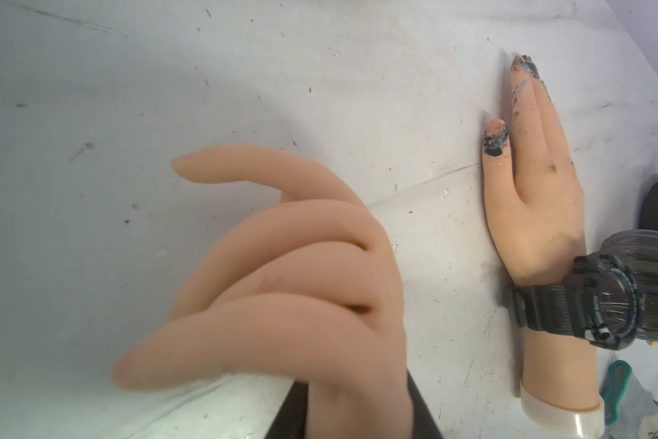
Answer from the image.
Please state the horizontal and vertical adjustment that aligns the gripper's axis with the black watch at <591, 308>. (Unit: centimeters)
13.8 to the right and 2.2 down
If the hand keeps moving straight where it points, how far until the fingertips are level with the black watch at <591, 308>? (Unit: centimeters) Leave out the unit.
5.8
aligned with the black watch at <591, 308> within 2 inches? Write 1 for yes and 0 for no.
0
